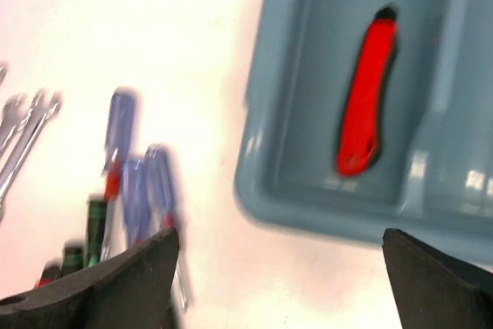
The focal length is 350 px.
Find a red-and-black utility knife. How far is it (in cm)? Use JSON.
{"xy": [358, 154], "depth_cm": 30.0}
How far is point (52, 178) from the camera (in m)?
0.338
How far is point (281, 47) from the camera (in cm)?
24.0
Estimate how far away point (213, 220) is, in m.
0.332
